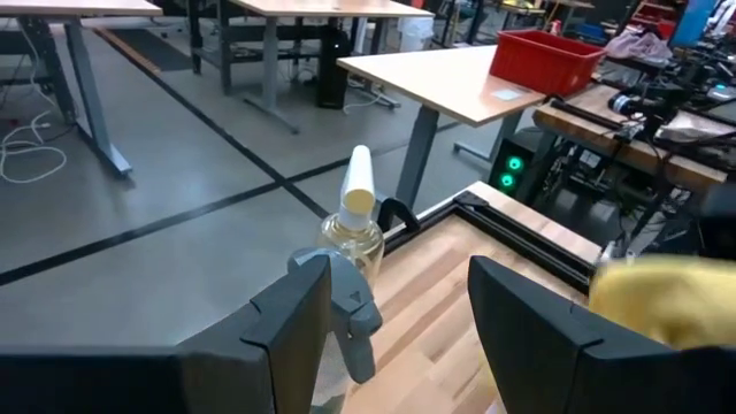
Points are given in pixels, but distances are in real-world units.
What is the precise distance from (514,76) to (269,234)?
1562 mm

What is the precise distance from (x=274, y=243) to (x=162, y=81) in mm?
2476

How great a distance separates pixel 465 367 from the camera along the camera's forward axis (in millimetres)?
512

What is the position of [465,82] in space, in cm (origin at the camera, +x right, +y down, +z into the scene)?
(46.9, -63.5, 184.1)

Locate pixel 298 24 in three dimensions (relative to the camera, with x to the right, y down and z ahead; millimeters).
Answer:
(-663, -1707, 3406)

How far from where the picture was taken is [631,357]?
53 millimetres

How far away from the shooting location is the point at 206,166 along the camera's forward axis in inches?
95.12

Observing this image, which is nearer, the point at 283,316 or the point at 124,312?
the point at 283,316

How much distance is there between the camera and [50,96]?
2.76 m

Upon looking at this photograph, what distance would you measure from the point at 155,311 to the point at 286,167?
1.32 meters

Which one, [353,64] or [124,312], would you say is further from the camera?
[353,64]

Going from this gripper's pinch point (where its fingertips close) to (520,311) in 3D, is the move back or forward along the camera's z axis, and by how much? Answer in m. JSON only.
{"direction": "back", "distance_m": 0.033}

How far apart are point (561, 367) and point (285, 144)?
2.90 metres

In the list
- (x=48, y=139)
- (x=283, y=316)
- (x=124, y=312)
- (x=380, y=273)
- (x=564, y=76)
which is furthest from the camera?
(x=48, y=139)

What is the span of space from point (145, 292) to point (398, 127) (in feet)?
8.36

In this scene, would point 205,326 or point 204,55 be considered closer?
point 205,326

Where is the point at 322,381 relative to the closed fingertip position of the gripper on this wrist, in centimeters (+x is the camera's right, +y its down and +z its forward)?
(-4.5, 10.6, 16.1)

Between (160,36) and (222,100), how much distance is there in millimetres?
2105

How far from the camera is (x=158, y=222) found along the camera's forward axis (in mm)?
1917

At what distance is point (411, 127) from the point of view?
3561 mm

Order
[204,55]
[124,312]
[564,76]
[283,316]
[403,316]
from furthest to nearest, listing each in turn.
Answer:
[204,55] → [564,76] → [124,312] → [403,316] → [283,316]

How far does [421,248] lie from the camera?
0.70 m

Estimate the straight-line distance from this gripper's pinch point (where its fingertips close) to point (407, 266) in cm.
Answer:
55.6

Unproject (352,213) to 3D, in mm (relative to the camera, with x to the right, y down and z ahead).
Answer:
(-16, 3, 339)

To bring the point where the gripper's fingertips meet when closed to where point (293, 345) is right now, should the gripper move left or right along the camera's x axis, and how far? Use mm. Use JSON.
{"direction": "left", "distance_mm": 24}

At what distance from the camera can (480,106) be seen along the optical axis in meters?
1.55

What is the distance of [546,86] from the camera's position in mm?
1892
